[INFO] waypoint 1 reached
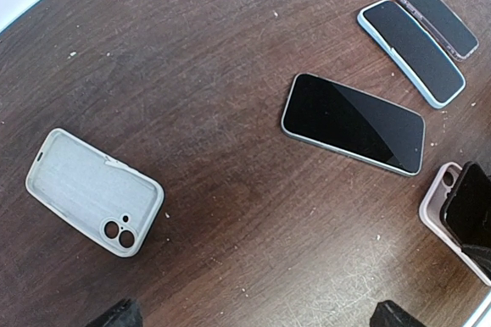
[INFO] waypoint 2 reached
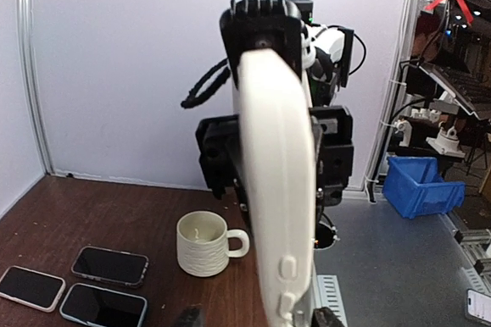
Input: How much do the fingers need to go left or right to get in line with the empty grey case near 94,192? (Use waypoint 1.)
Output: 155 millimeters left to line up with the empty grey case near 94,192.
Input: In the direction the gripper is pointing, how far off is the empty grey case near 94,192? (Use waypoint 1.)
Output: Approximately 150 millimeters.
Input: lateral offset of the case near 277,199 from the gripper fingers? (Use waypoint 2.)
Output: Roughly 4 millimeters right.
